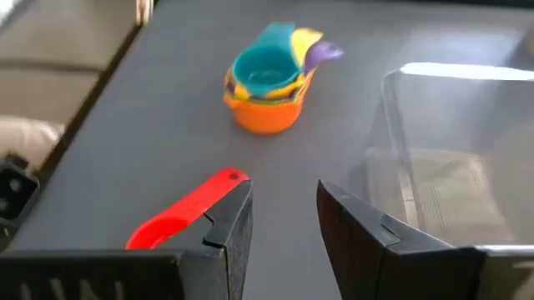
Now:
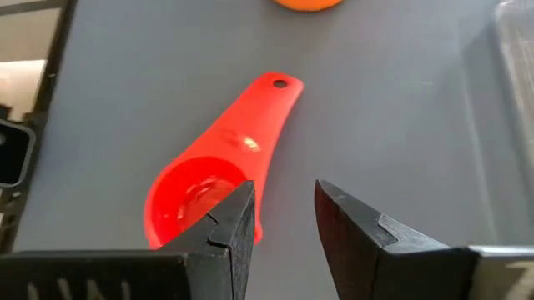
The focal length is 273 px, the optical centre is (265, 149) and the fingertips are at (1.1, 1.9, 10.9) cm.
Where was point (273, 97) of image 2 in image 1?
[227, 184]
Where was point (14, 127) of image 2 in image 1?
[28, 177]
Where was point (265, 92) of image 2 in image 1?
[223, 181]
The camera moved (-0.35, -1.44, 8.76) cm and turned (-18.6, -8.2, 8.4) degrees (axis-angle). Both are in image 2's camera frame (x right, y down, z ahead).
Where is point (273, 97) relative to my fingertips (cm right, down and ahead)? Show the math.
In image 1: (227, 184)
Lens distortion: small
Corrected for the turn = (227, 184) rotated by (18.6, 8.2, -8.4) degrees = (265, 97)
Parallax in x = 265 - 273 = -8 px, too small to triangulate
Estimated depth ~ 16.9 cm
Right of the camera = (x - centre x) * depth / focal length = (273 - 265) * 16.9 / 273 = 0.5 cm
Down from the camera = (y - centre y) * depth / focal length = (97 - 149) * 16.9 / 273 = -3.2 cm
From the fingertips = (right, down, depth) - fingertips = (0.5, -3.2, 16.9) - (1.1, 1.9, 10.9) = (-0.6, -5.1, 6.0) cm
Between the fingers? no
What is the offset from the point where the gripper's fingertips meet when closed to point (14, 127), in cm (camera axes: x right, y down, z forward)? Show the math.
In image 1: (28, 177)
Lens distortion: small
Corrected for the turn = (28, 177) rotated by (18.6, 8.2, -8.4) degrees = (89, 118)
Parallax in x = 89 - 14 = 75 px
Pixels from centre = 89 - 265 = -176 px
Depth = (focal length * move right - pixels from centre * move ahead) / parallax = (273 * (-0.35) - (-176) * 8.76) / 75 = (-95.55 - (-1541.76)) / 75 = 1446.21 / 75 = 19.3 cm
Right of the camera ~ -18.1 cm
Down from the camera ~ -1.6 cm
From the fingertips = (right, down, depth) - fingertips = (-18.1, -1.6, 19.3) - (1.1, 1.9, 10.9) = (-19.2, -3.5, 8.4) cm
Between the fingers? no
